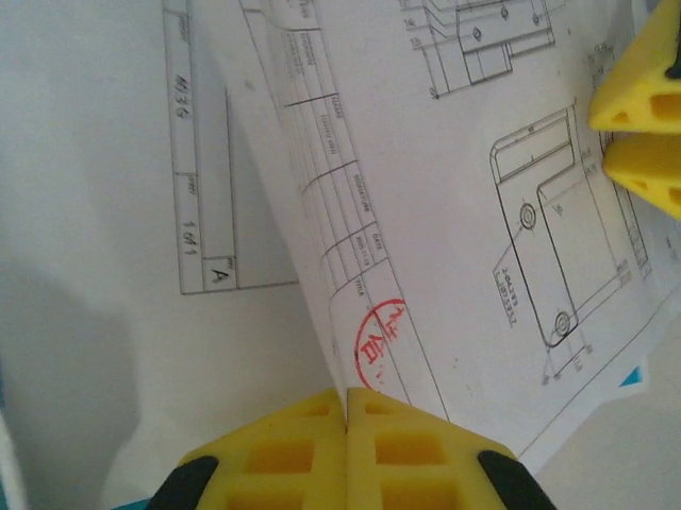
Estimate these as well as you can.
- Please tell me whether the spot at <55, 385> or the spot at <618, 489> is farther from the camera.
= spot at <618, 489>
- Please tell me whether the spot at <396, 129> or the spot at <57, 441> is farther from the camera.
= spot at <396, 129>
- Please tell me whether the spot at <660, 403> or the spot at <330, 251> is farther from the camera.
= spot at <660, 403>
- How much distance separates the camera from the spot at <146, 376>? I need it in cm.
= 8.9
- Estimate the distance that separates the spot at <55, 385> and the spot at <618, 489>. I need it in cm.
= 21.2
